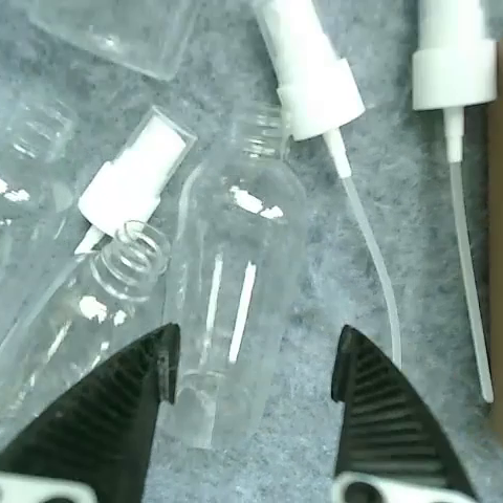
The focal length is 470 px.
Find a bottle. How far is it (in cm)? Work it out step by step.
Location: (238, 254)
Endpoints: (170, 267), (294, 287)
Apparent size = sqrt((294 - 170)^2 + (287 - 267)^2) = 126 px
Physical size ≈ 4.7 cm
Distance = focal length * physical size / apparent size = 470 * 4.7 / 126 = 17.5 cm
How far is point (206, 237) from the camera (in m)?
0.172
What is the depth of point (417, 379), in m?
0.190
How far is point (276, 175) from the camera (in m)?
0.163
